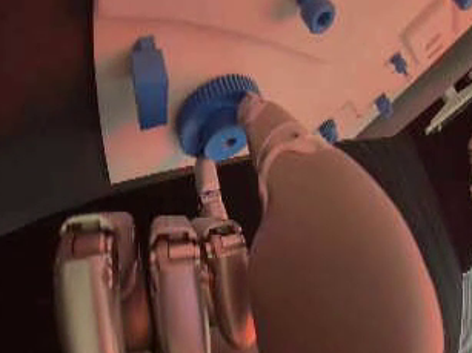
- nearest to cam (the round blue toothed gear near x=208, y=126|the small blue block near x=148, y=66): the small blue block
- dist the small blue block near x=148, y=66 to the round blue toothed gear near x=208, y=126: 2.2 inches
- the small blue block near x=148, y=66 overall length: 1.2 inches
